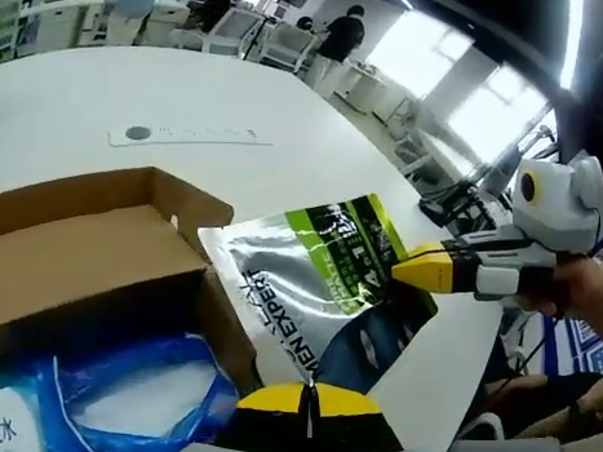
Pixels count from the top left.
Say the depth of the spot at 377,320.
16.9 centimetres

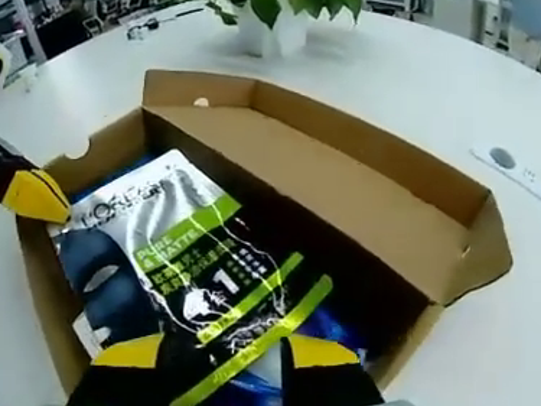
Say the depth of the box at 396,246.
15.4 centimetres

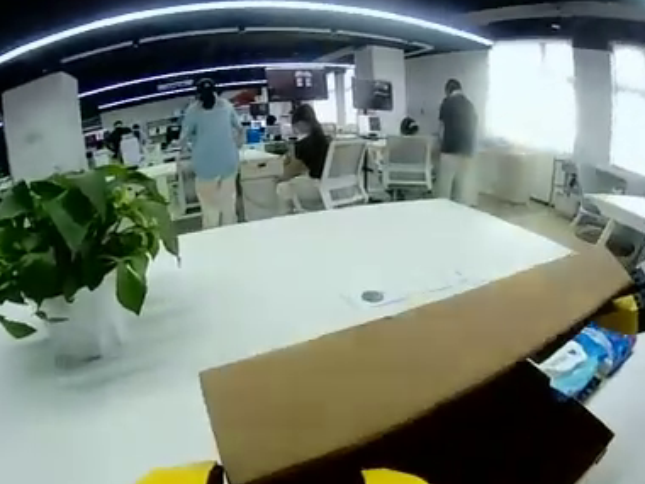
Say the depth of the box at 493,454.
28.0 centimetres

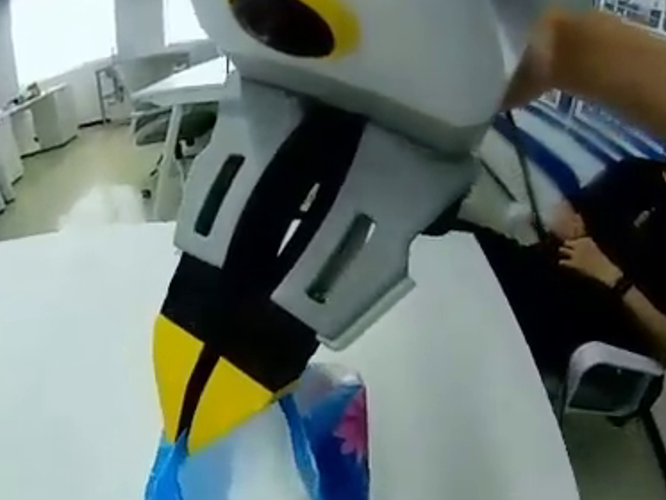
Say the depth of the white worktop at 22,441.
23.2 centimetres

